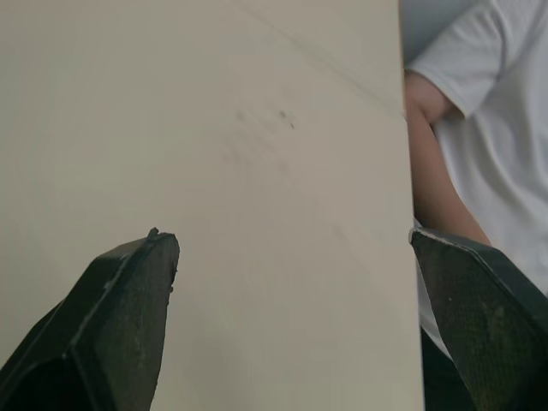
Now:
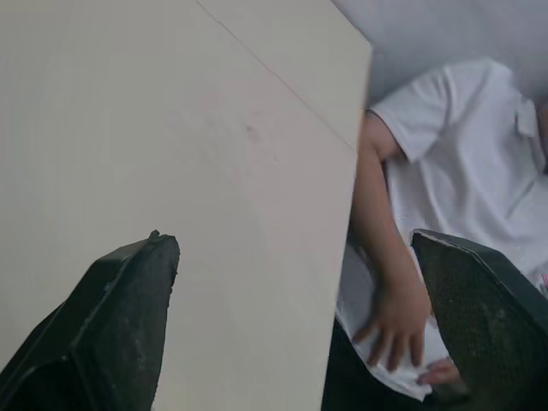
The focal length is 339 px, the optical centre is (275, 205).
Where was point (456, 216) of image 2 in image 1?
[524, 171]
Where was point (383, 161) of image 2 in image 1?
[431, 124]
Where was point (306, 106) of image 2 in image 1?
[343, 78]
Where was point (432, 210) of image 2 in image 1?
[497, 168]
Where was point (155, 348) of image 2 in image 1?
on the gripper
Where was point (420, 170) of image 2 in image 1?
[477, 125]
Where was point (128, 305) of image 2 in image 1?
on the gripper
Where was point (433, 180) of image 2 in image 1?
[494, 134]
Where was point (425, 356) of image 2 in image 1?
hidden
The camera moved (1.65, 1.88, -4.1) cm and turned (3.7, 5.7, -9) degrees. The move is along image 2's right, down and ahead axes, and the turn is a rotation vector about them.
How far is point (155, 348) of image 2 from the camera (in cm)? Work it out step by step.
In image 1: it moves with the camera, so can't triangulate
Depth ≈ 8.0 cm
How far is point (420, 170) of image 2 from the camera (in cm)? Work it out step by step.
In image 1: (477, 125)
Lens distortion: small
Corrected for the turn = (477, 125) rotated by (-3.7, -5.7, 9) degrees = (440, 179)
Shift in x = 440 - 420 = 20 px
Pixels from centre = 440 - 275 = 165 px
Depth = (focal length × move right - pixels from centre × move ahead) / shift = (339 × 1.65 - 165 × (-4.1)) / 20 = (559.35 - (-676.5)) / 20 = 1235.85 / 20 = 61.8 cm
